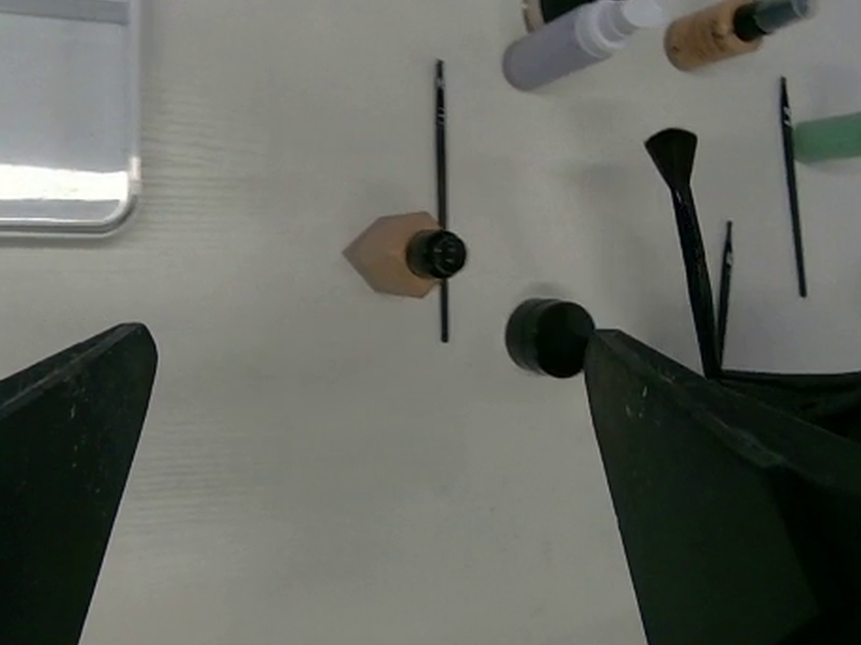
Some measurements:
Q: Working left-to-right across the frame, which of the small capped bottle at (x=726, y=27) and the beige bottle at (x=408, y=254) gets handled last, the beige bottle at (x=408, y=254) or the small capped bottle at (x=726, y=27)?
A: the small capped bottle
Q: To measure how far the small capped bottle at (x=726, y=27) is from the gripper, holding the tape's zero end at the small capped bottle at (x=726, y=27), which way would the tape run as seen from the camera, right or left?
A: left
